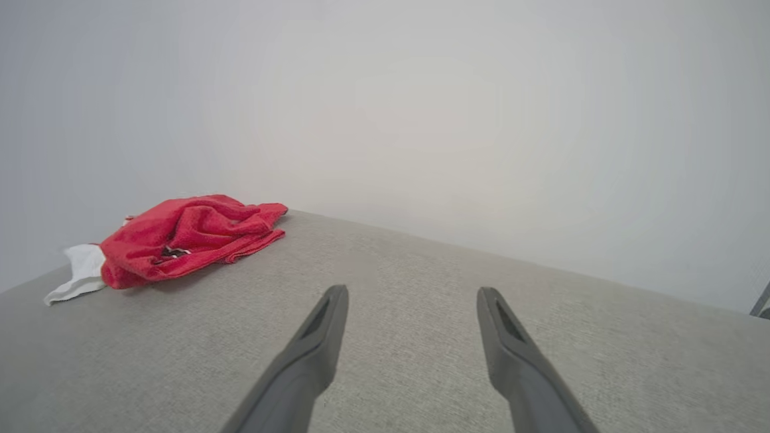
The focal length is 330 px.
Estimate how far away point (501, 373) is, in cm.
8.1
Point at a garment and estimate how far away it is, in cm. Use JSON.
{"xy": [192, 233], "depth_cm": 36.3}
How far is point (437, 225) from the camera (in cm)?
63.6
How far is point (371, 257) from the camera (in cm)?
39.5
